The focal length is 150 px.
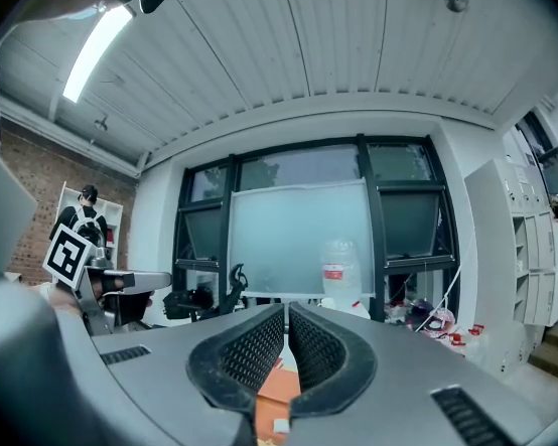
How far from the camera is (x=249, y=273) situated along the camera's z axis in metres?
1.652

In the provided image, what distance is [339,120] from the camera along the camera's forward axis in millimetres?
1356

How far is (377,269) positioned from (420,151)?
1565 millimetres

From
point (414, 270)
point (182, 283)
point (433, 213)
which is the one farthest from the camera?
point (182, 283)

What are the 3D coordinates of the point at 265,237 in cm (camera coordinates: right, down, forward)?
(-15.1, 15.5, 167.3)

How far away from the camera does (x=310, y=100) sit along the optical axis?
138.3 centimetres

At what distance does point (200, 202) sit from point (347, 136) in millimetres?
2043

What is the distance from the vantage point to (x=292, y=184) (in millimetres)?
1703

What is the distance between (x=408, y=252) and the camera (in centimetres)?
124.0

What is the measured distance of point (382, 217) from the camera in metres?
1.274

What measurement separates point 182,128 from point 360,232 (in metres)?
2.589

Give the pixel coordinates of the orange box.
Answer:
(272, 393)

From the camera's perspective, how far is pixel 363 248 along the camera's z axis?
1368 millimetres

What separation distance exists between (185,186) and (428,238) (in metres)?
3.260

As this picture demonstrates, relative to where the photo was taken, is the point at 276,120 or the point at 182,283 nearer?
the point at 276,120

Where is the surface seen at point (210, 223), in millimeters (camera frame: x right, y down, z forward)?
(-905, -4, 1925)

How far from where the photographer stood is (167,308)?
58.52 inches
